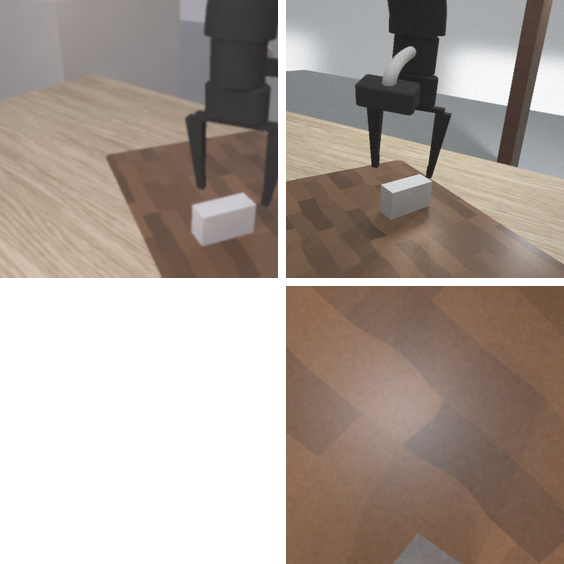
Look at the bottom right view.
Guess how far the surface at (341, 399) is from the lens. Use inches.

7.0 inches.

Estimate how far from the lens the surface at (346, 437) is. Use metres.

Roughly 0.179 metres from the viewpoint.

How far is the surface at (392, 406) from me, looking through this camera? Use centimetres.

Maybe 17.8 centimetres.

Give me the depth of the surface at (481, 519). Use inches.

The camera is 7.3 inches from the surface at (481, 519).

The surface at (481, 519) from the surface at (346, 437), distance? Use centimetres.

Just about 6.3 centimetres.

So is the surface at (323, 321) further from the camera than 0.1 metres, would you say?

yes

